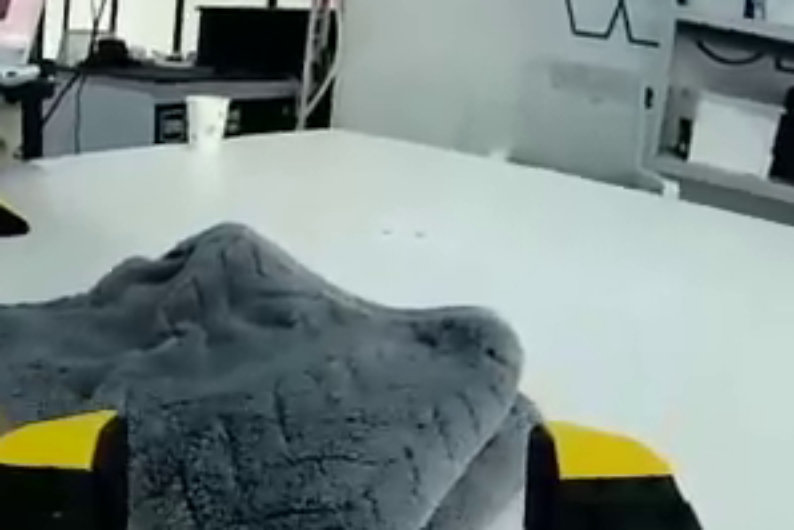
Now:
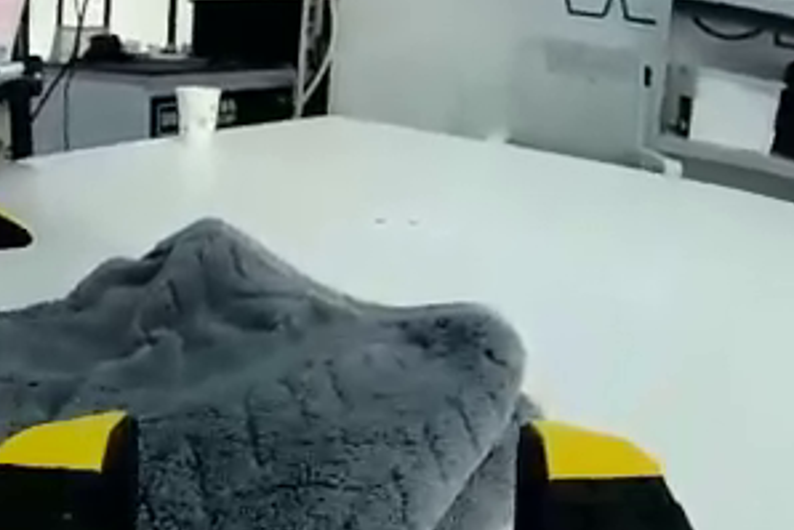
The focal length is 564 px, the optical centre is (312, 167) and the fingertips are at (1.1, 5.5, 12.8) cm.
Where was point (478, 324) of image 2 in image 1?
[480, 326]
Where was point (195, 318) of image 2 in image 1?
[217, 314]
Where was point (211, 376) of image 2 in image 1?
[237, 367]
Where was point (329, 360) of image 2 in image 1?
[346, 355]
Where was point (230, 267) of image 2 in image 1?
[251, 268]
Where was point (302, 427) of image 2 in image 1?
[325, 409]
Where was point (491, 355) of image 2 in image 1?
[492, 354]
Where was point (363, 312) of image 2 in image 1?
[375, 313]
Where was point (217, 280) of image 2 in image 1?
[239, 280]
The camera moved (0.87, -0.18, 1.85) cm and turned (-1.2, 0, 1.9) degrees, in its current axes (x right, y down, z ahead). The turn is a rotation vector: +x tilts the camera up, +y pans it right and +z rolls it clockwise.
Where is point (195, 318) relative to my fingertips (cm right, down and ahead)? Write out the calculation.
Match in image 1: (217, 314)
Lens distortion: small
Without the rotation = (217, 314) rotated by (1.2, 0, -1.9) degrees = (222, 304)
Disparity in x = 222 − 195 = 27 px
Pixels from centre = 222 − 312 = -90 px
Depth = (focal length × move right − pixels from centre × move ahead) ÷ disparity = (564 × 0.87 − (-90) × 1.85) ÷ 27 = (490.68 − (-166.5)) ÷ 27 = 657.18 ÷ 27 = 24.3 cm
Right of the camera ≈ -5.2 cm
Down from the camera ≈ 6.8 cm
Offset = (right, down, depth) − fingertips = (-5.2, 6.8, 24.3) − (1.1, 5.5, 12.8) = (-6.3, 1.3, 11.5) cm
Between the fingers? no
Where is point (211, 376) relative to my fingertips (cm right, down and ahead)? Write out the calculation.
Match in image 1: (237, 367)
Lens distortion: small
Without the rotation = (237, 367) rotated by (1.2, 0, -1.9) degrees = (244, 356)
Disparity in x = 244 − 211 = 33 px
Pixels from centre = 244 − 312 = -68 px
Depth = (focal length × move right − pixels from centre × move ahead) ÷ disparity = (564 × 0.87 − (-68) × 1.85) ÷ 33 = (490.68 − (-125.8)) ÷ 33 = 616.48 ÷ 33 = 18.7 cm
Right of the camera ≈ -3.5 cm
Down from the camera ≈ 7.4 cm
Offset = (right, down, depth) − fingertips = (-3.5, 7.4, 18.7) − (1.1, 5.5, 12.8) = (-4.6, 1.9, 5.9) cm
Between the fingers? no
